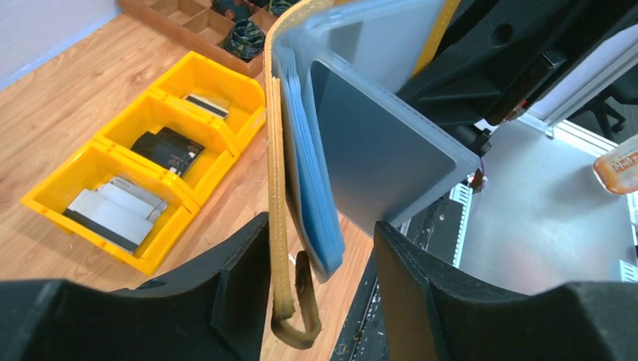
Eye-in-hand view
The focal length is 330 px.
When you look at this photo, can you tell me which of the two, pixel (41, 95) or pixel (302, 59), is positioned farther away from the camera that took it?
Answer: pixel (41, 95)
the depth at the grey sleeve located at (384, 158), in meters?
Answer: 0.106
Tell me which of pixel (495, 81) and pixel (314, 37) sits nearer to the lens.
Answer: pixel (314, 37)
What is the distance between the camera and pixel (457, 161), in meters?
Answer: 0.089
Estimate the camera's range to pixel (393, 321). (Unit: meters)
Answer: 0.097
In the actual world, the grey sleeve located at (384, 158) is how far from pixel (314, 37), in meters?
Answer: 0.043
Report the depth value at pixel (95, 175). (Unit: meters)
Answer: 0.497
